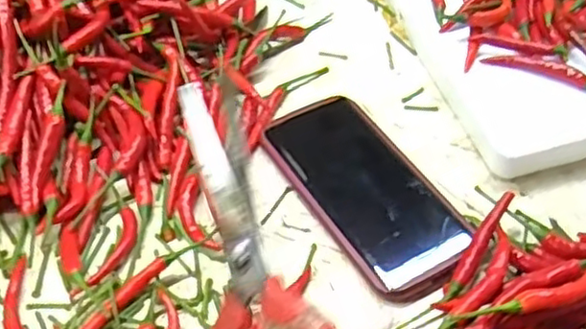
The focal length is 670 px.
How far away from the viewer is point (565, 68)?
0.514 metres

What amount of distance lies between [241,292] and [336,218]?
0.204 m

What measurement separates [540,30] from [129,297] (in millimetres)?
390

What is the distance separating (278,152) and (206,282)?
11.3 centimetres

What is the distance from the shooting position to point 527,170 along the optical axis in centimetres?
46.8

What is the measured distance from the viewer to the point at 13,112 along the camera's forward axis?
484 mm

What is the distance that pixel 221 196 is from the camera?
0.259 metres

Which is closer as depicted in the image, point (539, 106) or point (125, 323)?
point (125, 323)

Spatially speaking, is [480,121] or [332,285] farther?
[480,121]

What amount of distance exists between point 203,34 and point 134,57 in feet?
0.184

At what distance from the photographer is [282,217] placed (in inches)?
18.11

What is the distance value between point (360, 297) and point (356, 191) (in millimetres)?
80

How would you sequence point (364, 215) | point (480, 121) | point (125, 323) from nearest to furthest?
1. point (125, 323)
2. point (364, 215)
3. point (480, 121)

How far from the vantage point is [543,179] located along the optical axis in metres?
0.484

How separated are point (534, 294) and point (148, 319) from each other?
224 millimetres

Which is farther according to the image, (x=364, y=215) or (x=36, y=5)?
(x=36, y=5)

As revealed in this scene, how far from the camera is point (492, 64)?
536 mm

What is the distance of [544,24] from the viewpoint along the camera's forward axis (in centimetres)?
55.4

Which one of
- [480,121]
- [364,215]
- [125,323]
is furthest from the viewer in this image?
[480,121]

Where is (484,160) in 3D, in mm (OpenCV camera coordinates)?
(143, -3, 486)

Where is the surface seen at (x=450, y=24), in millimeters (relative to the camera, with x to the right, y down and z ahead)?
(136, -121, 573)

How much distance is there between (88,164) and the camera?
480mm

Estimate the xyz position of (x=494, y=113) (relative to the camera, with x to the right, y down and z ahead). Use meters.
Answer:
(0.157, -0.040, 0.511)
